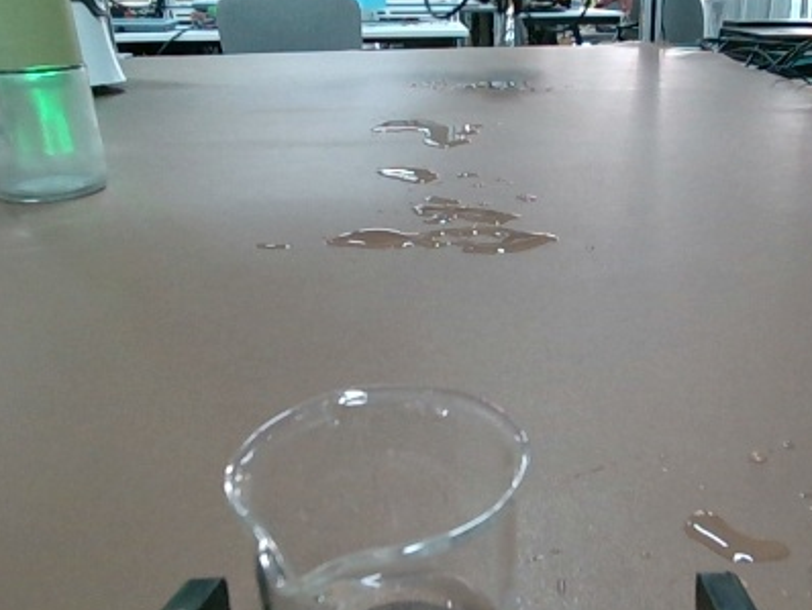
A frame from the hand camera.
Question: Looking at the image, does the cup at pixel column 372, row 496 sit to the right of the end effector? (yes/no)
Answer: no

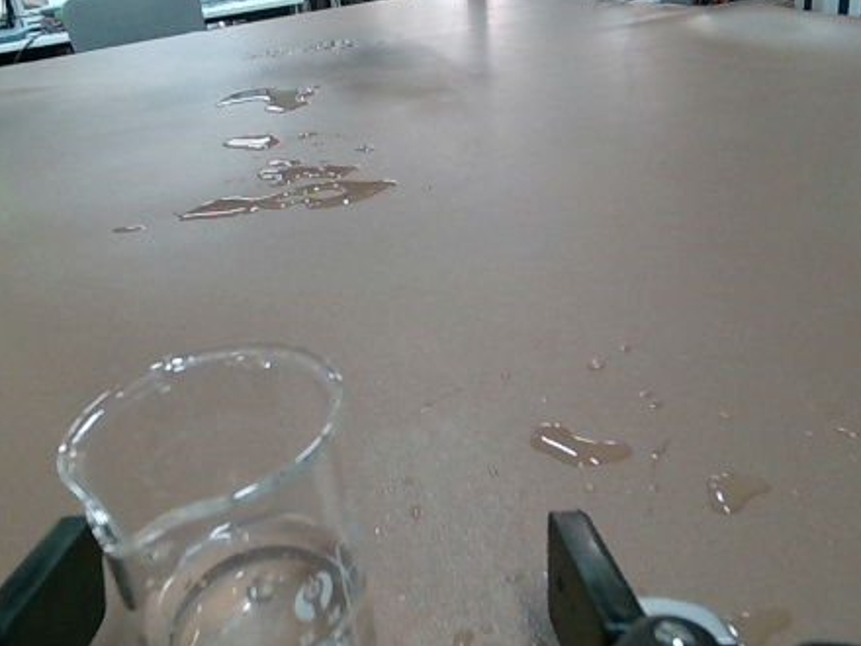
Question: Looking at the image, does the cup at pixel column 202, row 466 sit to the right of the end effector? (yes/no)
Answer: no

